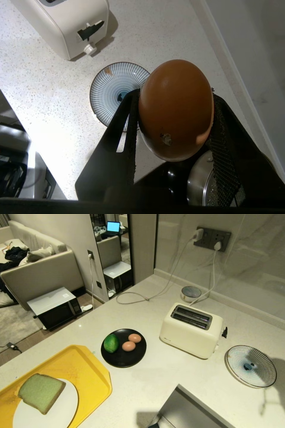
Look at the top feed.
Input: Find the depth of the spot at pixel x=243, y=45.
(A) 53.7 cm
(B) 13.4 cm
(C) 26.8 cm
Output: (A) 53.7 cm
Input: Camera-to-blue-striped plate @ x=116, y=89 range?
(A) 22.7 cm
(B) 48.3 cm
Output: (B) 48.3 cm
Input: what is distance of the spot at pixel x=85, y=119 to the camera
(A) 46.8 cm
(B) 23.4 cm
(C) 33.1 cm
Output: (A) 46.8 cm
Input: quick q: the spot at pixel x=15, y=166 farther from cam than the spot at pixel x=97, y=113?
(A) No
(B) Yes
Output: (B) Yes
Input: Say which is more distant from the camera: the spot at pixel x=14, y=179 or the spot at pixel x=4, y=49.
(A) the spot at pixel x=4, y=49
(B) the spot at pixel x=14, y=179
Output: (B) the spot at pixel x=14, y=179
